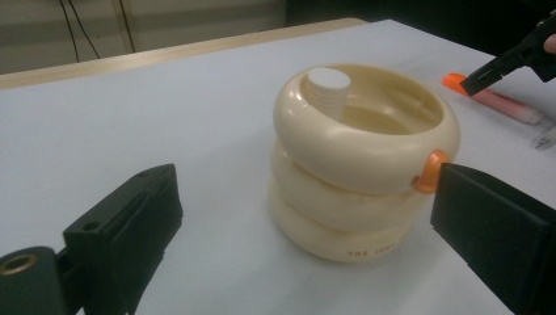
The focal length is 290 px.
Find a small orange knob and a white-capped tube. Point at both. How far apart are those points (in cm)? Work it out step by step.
Small orange knob: at (430, 172), depth: about 12.8 cm
White-capped tube: at (328, 89), depth: about 16.1 cm
Gap across the image: about 6.0 cm
Depth gap = 16.1 - 12.8 = 3.3 cm
Total distance = sqrt(gap across the image^2 + depth gap^2) = sqrt(6.0^2 + 3.3^2) = 6.8 cm
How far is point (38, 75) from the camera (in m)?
0.379
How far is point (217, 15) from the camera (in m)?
1.521
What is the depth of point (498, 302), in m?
0.175
